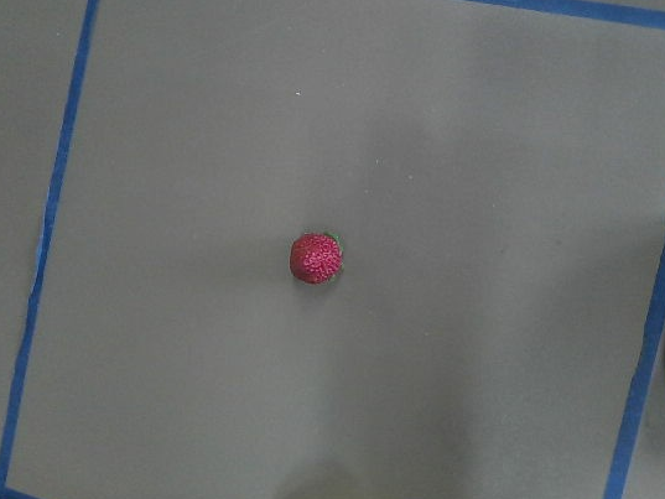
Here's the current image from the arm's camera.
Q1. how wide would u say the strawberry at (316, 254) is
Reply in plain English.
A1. Close to 3.1 cm.

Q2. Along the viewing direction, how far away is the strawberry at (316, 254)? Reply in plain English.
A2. It's roughly 33.7 cm from the lens.

